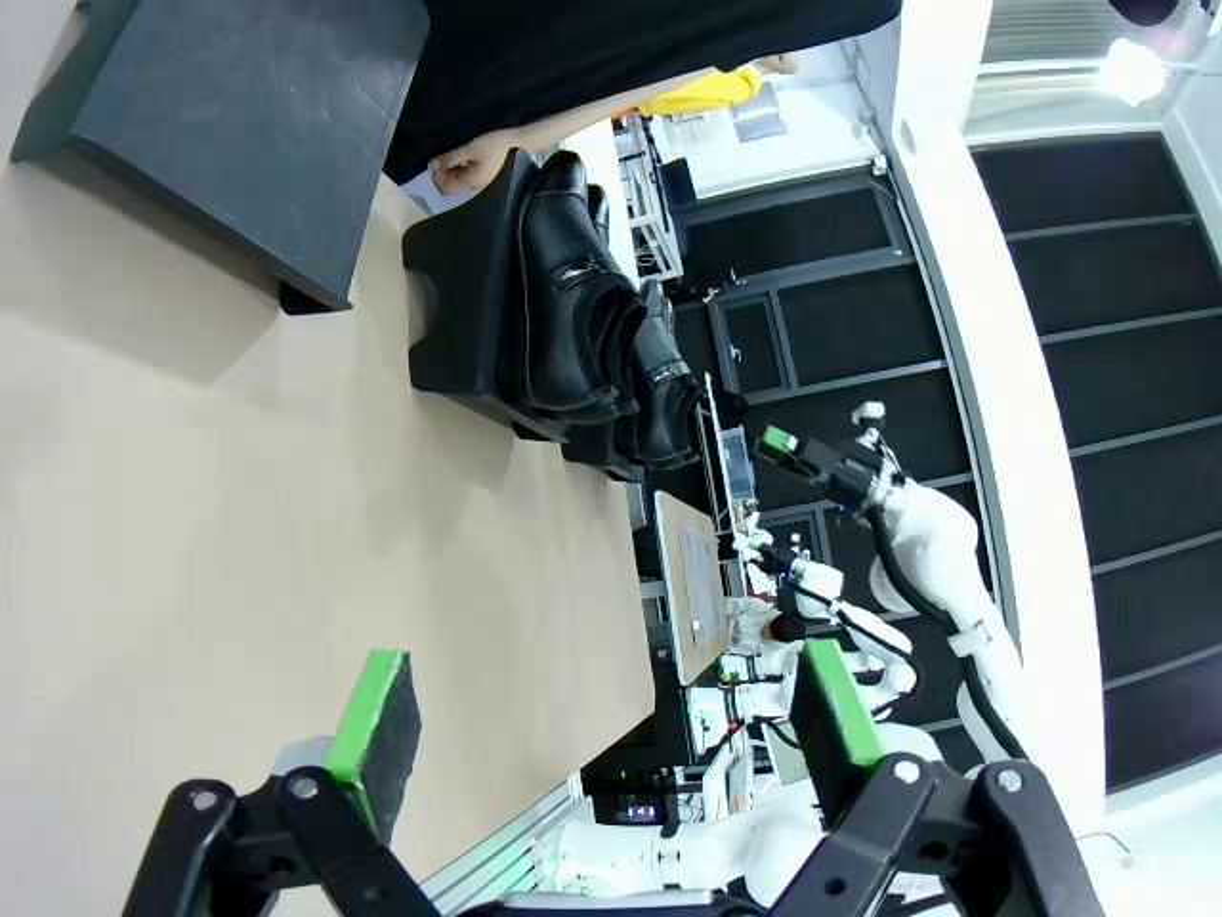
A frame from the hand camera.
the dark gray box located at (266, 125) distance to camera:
30.0 cm
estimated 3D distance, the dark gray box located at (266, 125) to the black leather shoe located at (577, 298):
32.0 cm
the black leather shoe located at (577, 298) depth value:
57.9 cm
